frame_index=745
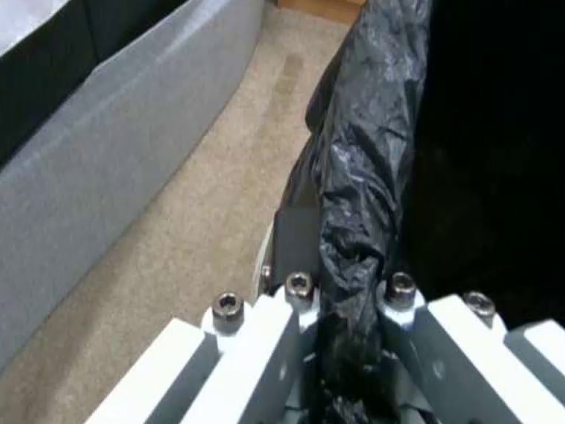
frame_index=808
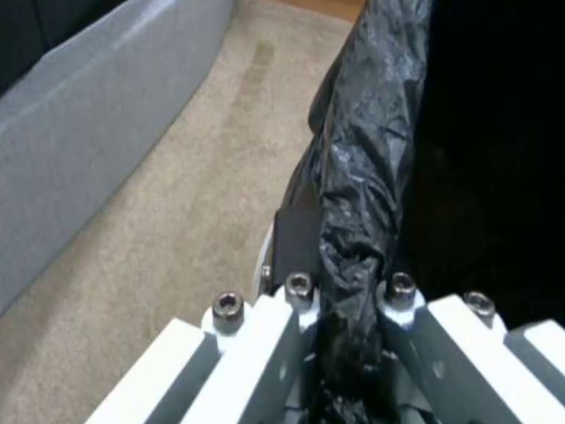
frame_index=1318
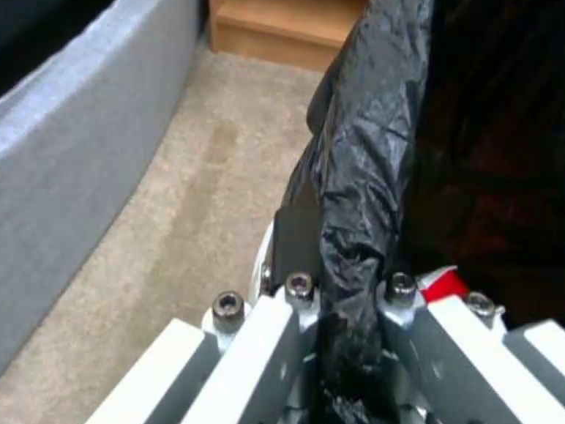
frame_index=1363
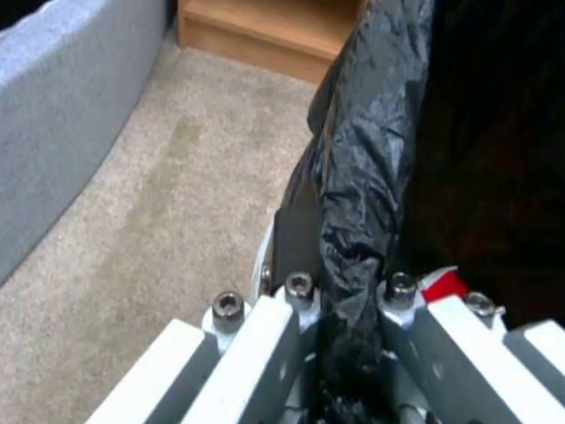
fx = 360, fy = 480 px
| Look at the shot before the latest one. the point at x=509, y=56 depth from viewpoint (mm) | 176 |
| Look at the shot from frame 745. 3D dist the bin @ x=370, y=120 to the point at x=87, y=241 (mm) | 468 |
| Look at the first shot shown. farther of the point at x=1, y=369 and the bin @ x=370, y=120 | point at x=1, y=369 |
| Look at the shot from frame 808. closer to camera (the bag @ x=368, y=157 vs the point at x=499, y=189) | bag @ x=368, y=157 |
